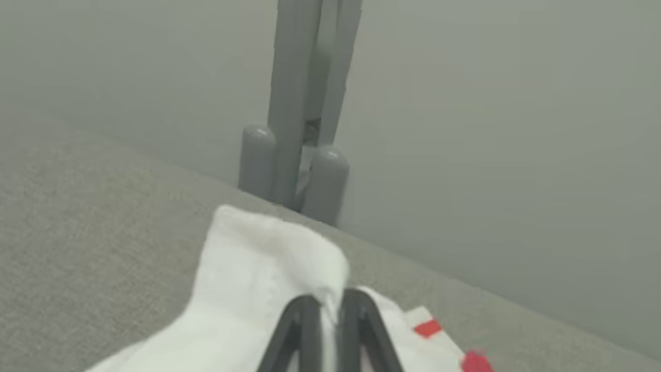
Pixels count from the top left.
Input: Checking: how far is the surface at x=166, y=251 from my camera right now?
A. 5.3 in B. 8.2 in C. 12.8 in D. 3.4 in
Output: C.
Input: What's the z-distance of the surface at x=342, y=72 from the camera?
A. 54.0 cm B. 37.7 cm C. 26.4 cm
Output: A.
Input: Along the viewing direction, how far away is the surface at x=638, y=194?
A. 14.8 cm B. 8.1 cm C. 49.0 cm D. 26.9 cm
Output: C.
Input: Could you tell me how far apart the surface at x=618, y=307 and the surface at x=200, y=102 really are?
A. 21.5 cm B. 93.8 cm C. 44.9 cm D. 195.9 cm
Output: C.
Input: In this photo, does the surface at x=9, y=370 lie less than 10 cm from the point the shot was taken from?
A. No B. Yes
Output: A.
